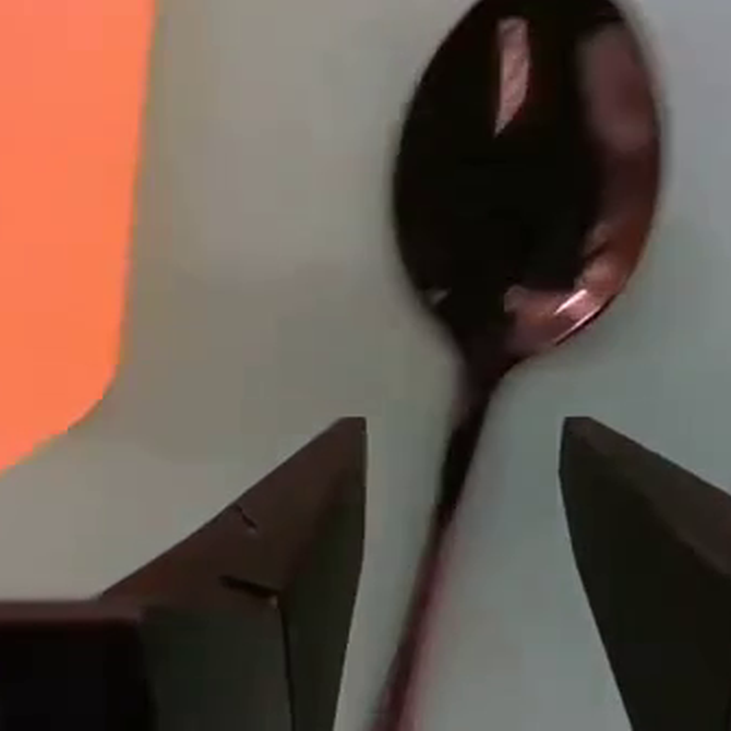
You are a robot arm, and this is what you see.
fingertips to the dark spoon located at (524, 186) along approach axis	30 mm
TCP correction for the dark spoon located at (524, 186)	right: 9 mm, up: 37 mm
